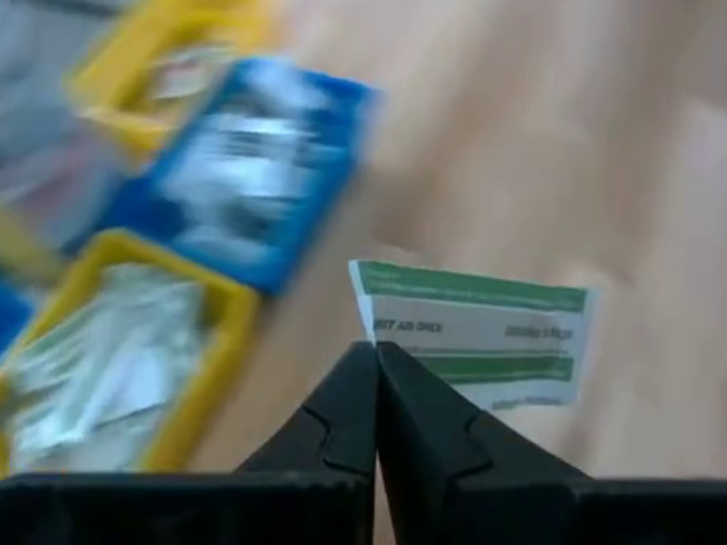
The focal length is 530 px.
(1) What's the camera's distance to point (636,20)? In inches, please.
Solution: About 16.2 inches.
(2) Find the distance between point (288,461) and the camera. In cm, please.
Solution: It's roughly 6.0 centimeters from the lens.
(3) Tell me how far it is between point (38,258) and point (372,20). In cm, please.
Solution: My estimate is 32.7 centimeters.
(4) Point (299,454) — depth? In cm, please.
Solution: Close to 6.1 centimeters.
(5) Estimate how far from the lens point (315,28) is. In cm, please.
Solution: Maybe 45.5 centimeters.
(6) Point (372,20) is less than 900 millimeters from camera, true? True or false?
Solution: True.
